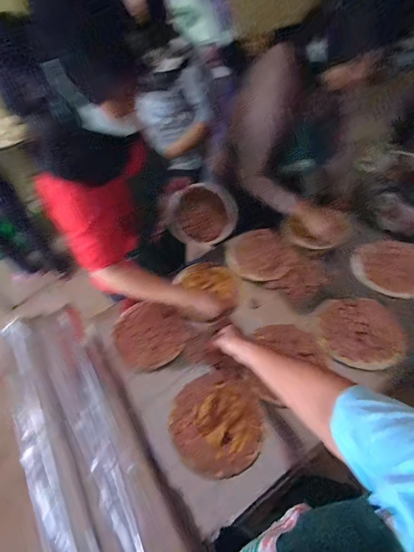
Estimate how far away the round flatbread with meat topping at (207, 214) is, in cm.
91.5
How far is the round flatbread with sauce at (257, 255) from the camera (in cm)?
92.5
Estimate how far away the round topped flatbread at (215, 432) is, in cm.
65.3
